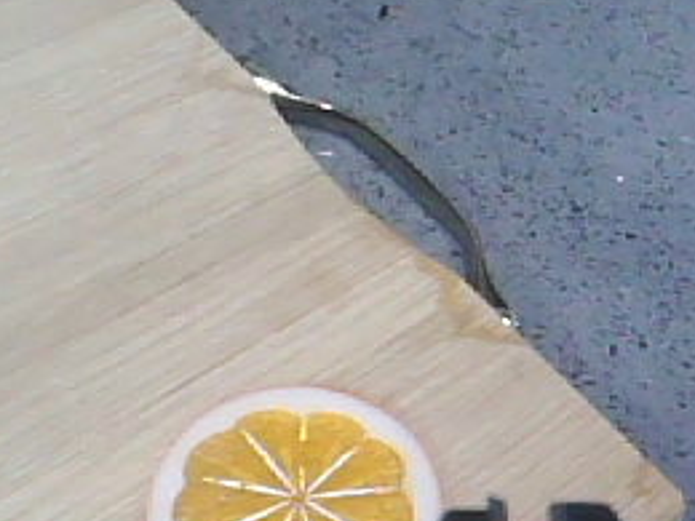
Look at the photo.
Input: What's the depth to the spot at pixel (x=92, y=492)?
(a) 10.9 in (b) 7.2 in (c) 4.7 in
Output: a
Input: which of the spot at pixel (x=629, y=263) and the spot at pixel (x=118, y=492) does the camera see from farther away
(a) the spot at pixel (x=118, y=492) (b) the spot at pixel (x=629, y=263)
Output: b
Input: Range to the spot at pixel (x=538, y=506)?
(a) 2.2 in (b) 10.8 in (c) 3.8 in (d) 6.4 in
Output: b
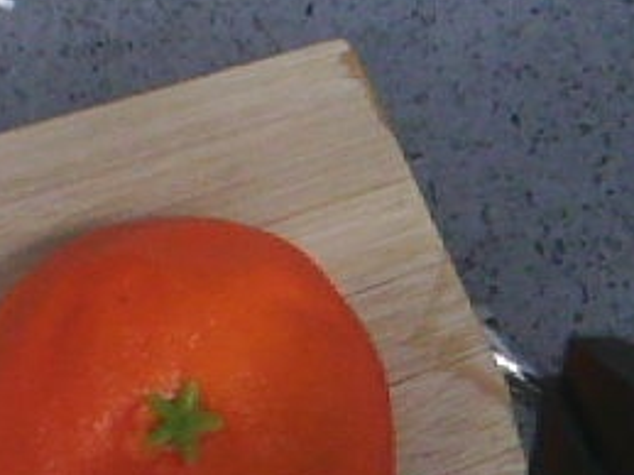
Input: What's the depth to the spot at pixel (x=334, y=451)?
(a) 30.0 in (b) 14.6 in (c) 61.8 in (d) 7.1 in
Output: d
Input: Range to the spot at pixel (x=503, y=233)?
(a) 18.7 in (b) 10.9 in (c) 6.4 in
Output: b
